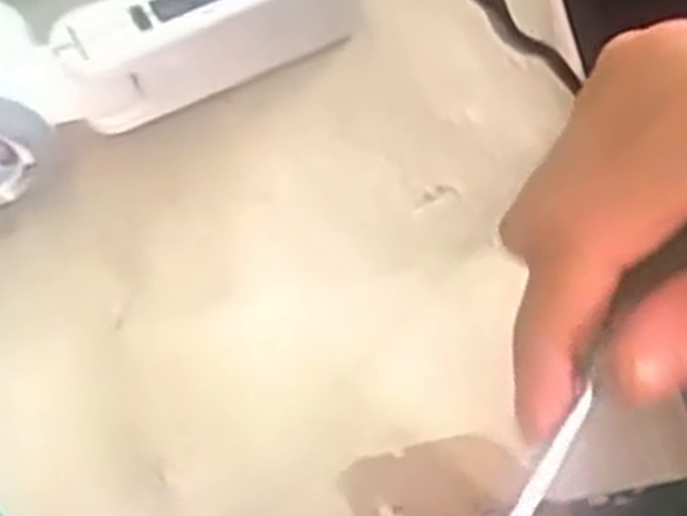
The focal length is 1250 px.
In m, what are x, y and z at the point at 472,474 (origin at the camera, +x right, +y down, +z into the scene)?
(0.037, 0.062, 0.359)

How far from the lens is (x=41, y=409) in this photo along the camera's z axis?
1.247 ft

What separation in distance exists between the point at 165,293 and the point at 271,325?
35 millimetres

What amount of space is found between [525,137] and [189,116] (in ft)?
0.369

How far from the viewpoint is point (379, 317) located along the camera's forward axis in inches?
15.18

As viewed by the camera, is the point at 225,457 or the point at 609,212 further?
the point at 225,457

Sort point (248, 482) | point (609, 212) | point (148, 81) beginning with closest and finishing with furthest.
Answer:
point (609, 212)
point (248, 482)
point (148, 81)

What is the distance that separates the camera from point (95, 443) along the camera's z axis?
0.376m

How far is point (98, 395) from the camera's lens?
38.1cm

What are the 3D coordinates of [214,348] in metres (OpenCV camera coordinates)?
(-0.039, 0.027, 0.386)

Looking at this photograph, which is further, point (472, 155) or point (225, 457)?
point (472, 155)

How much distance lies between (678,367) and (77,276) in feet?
0.682

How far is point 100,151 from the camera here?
1.368 ft

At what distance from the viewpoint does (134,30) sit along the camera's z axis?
0.389 m

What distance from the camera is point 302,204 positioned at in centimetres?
40.6

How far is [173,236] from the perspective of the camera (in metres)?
0.404

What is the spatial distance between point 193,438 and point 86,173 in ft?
0.322

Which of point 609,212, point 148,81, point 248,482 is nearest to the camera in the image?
point 609,212

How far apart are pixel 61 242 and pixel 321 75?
101 mm

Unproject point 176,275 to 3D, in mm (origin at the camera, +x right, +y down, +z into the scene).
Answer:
(-51, 5, 397)

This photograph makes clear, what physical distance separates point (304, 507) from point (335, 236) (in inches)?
3.40

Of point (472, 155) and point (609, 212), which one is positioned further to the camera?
point (472, 155)

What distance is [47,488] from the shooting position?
14.59 inches
